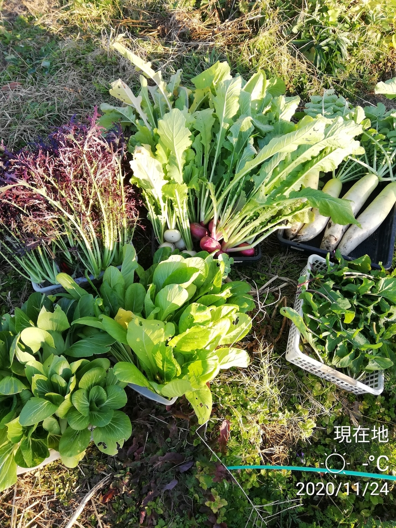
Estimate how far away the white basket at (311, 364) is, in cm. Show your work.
Edges: (307, 259), (379, 395)
Physical size ≈ 38.5 cm
Apparent size = √((379 − 307)² + (395 − 259)²) = 154 px
Focal length ≈ 400 px
Depth = focal length × physical size ÷ apparent size = 400 × 38.5 ÷ 154 = 100.0 cm
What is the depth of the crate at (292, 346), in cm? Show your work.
Edges: (308, 257), (379, 394)
Physical size ≈ 38.9 cm
Apparent size = √((379 − 308)² + (394 − 257)²) = 154 px
Depth = focal length × physical size ÷ apparent size = 400 × 38.9 ÷ 154 = 101.0 cm
